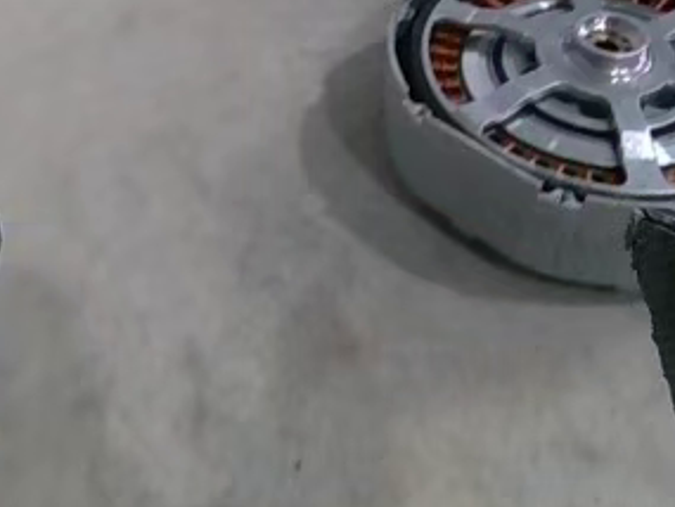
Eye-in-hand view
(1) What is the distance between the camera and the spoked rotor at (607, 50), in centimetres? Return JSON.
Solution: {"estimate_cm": 19.8}
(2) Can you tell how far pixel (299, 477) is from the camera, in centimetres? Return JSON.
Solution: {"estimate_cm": 16.9}
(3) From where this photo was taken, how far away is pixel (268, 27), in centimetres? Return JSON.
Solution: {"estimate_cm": 24.3}
